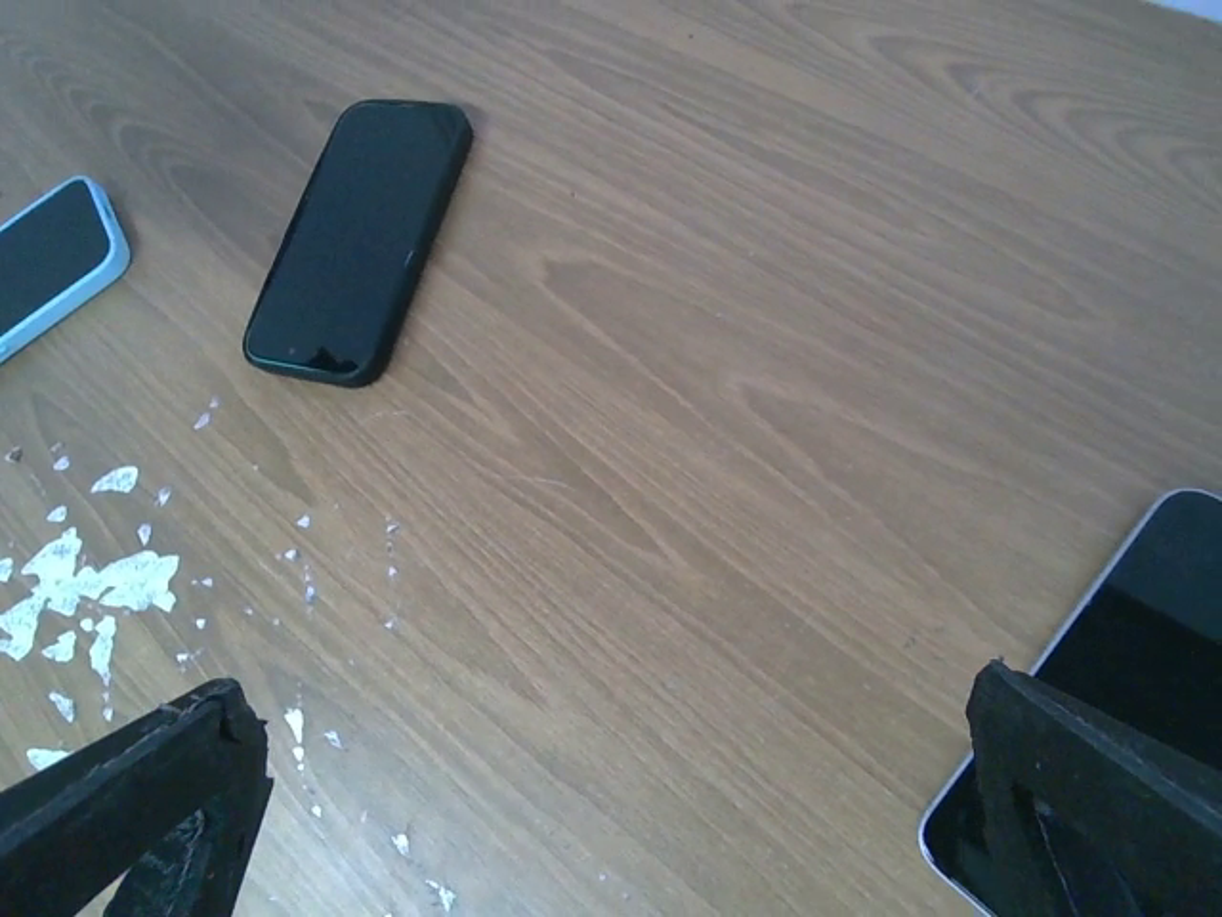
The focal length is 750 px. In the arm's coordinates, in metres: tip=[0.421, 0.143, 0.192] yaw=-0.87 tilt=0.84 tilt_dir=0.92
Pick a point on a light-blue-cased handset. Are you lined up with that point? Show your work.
Light-blue-cased handset: at (117, 258)
Going straight down, the gripper lands at: (739, 729)
Gap right in the picture ≈ -0.315 m
Gap up in the picture ≈ 0.239 m
Picture right, in the arm's axes = (cos(yaw), sin(yaw)) = (cos(-0.87), sin(-0.87)) = (0.645, -0.764)
Picture up, in the arm's axes = (-sin(yaw), cos(yaw)) = (0.764, 0.645)
Move = gap right · picture right + gap up · picture up = -0.315 · (0.645, -0.764) + 0.239 · (0.764, 0.645) = (-0.021, 0.395) m
New position = tip + move = (0.421, 0.143) + (-0.021, 0.395) = (0.400, 0.538) m
Length of the move = √((-0.021)² + 0.395²) = 0.396 m
Lined up (within 0.02 m)? 0.396 ≥ 0.02, so no
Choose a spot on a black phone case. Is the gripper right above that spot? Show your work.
Black phone case: at (367, 373)
Going straight down, the gripper lands at: (739, 729)
Gap right in the picture ≈ -0.153 m
Gap up in the picture ≈ 0.150 m
Picture right, in the arm's axes = (cos(yaw), sin(yaw)) = (cos(-0.87), sin(-0.87)) = (0.645, -0.764)
Picture up, in the arm's axes = (-sin(yaw), cos(yaw)) = (0.764, 0.645)
Move = gap right · picture right + gap up · picture up = -0.153 · (0.645, -0.764) + 0.150 · (0.764, 0.645) = (0.016, 0.214) m
New position = tip + move = (0.421, 0.143) + (0.016, 0.214) = (0.437, 0.357) m
Length of the move = √(0.016² + 0.214²) = 0.215 m
Lined up (within 0.02 m)? 0.215 ≥ 0.02, so no
